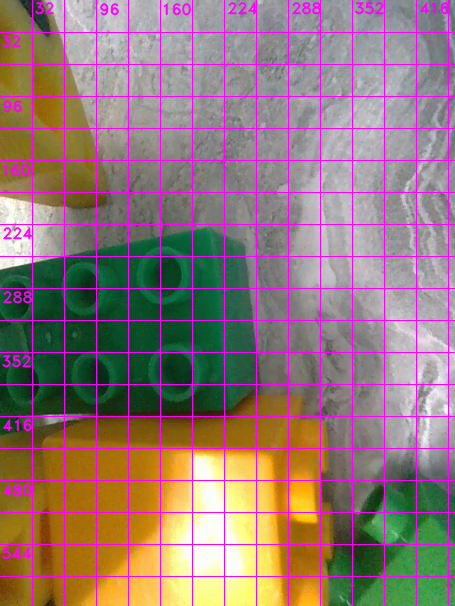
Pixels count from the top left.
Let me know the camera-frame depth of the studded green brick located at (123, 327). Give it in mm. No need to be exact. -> Somewhere near 68 mm.
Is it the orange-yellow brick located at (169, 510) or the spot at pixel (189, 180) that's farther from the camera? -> The spot at pixel (189, 180) is more distant.
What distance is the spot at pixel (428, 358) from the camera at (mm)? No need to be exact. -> It's about 70 mm away.
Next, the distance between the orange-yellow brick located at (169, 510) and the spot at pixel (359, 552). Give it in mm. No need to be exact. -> The distance is about 41 mm.
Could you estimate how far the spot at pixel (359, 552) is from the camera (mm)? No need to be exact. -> I'd say 69 mm.
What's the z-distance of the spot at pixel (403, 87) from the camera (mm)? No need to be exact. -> Looks like 70 mm.
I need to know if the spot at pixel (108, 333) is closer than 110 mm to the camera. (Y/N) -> Y
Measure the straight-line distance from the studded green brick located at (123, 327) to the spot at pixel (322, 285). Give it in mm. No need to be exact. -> 40 mm
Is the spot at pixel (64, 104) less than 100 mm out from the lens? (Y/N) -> Y
